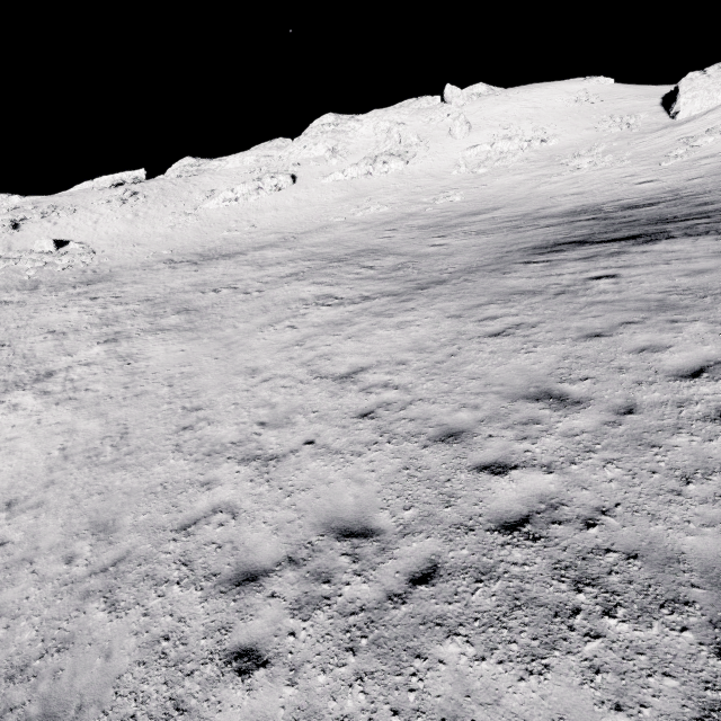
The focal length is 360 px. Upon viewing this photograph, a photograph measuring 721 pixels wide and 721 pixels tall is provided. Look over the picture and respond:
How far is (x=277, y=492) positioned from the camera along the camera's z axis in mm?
6941

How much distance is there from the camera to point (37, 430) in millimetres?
13188

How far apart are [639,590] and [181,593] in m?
6.10

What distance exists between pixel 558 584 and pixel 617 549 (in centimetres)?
82

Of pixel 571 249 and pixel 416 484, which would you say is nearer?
pixel 416 484

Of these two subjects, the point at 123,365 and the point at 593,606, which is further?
the point at 123,365

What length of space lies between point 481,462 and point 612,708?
3145 millimetres

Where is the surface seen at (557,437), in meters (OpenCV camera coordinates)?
(3.17, 1.24, 5.80)

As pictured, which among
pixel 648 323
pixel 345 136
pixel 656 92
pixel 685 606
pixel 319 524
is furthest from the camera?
pixel 345 136

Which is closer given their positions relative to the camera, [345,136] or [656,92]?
[656,92]

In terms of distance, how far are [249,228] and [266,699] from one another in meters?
44.3

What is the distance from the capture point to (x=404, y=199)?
131 feet

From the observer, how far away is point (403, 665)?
375 centimetres

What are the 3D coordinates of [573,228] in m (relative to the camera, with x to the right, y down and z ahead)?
(10.96, -6.80, 18.52)

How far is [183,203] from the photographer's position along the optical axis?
4803 centimetres

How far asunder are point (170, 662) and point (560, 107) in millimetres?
63693

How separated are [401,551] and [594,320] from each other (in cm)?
717

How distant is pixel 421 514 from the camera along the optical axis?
5363 millimetres

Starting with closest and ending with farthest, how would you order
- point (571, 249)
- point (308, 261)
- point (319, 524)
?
point (319, 524) → point (571, 249) → point (308, 261)

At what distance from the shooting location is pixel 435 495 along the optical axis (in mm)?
5594

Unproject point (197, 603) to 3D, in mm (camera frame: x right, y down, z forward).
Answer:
(-2429, 3622, 5379)

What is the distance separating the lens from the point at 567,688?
3152mm

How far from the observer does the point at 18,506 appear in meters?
9.54
